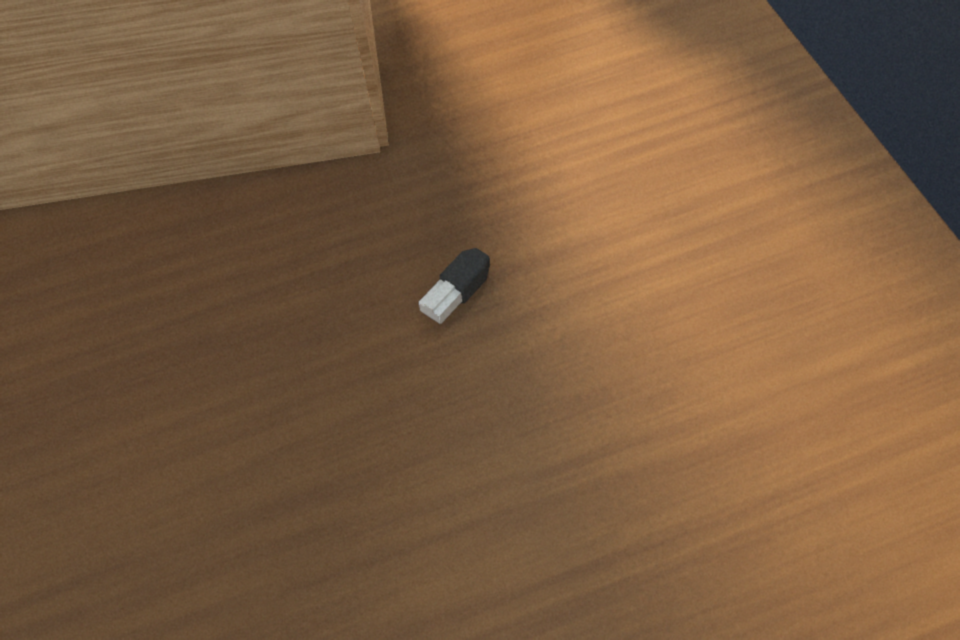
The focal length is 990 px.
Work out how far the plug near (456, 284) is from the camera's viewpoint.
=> Roughly 425 mm.
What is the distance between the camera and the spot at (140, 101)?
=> Roughly 432 mm.
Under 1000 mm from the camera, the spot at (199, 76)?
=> Yep.
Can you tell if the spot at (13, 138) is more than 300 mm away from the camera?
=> Yep.
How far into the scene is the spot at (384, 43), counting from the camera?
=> Roughly 525 mm.
